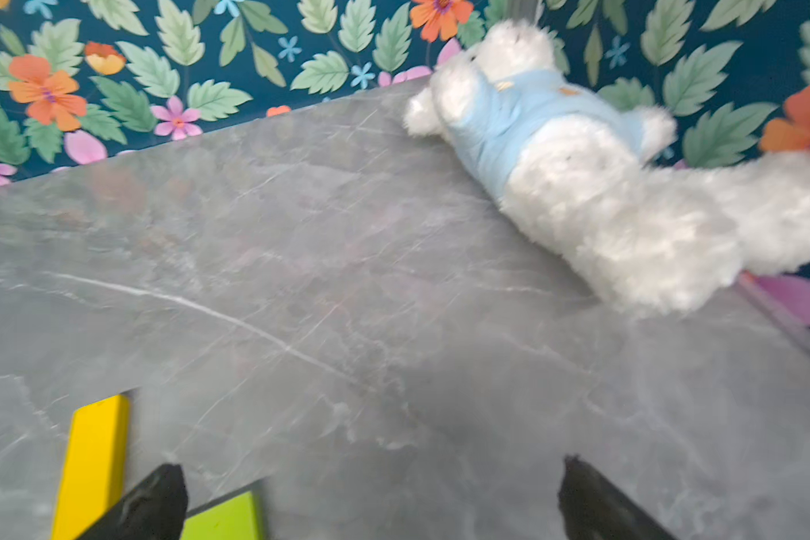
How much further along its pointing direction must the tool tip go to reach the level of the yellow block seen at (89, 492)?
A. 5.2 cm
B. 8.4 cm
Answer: B
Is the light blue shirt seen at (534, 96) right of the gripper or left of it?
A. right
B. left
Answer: A
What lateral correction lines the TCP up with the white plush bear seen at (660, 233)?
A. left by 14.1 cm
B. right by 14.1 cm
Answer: B
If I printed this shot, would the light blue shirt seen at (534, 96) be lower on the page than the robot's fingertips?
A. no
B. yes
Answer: A
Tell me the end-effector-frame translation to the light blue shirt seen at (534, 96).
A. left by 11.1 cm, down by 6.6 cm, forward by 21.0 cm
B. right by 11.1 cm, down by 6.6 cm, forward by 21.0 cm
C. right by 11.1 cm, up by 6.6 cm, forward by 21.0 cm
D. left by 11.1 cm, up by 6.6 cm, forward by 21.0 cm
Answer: C
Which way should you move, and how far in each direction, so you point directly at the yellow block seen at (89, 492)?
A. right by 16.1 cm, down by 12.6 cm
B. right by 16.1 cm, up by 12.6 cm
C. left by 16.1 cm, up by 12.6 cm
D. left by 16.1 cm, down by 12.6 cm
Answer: D
